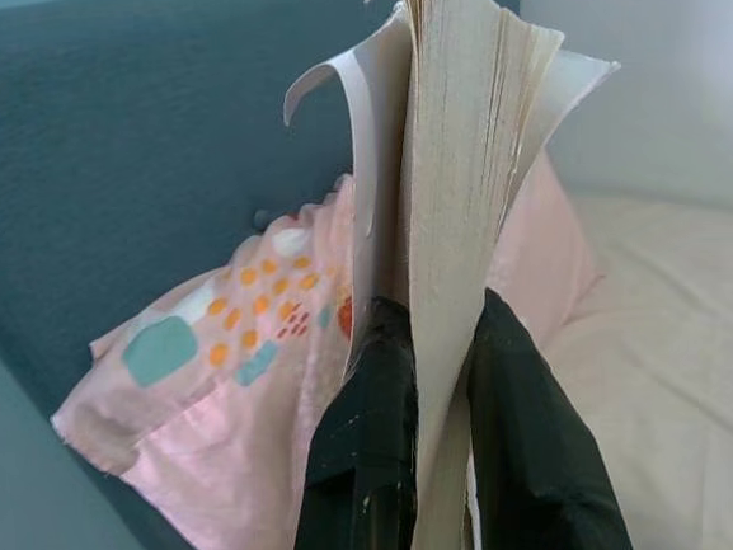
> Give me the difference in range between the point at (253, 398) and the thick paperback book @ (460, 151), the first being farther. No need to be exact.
12 in.
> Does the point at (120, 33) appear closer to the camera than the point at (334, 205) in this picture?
Yes.
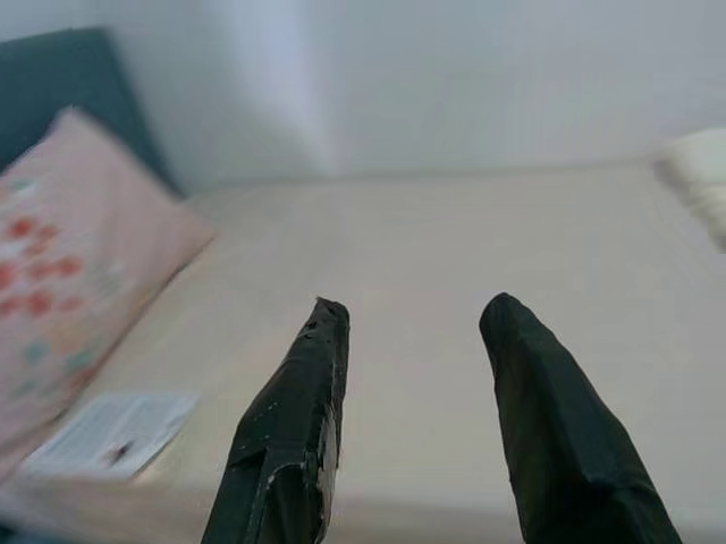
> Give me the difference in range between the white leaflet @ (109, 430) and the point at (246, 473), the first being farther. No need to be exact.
25 in.
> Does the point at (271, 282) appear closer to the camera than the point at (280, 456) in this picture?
No.
